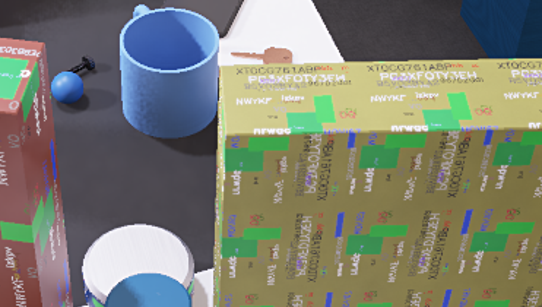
> For the log: distance between the ball seen at [67, 88] and the spot at pixel [292, 53] (centimeters)?
22.1 cm
> How far apart are the spot at pixel [316, 111] and the spot at pixel [123, 91] in real space, point to point (centimeters)?
44.7 cm
> Looking at this photo, is the spot at pixel [316, 111] farther from the camera than the ball seen at [67, 88]?
Nope
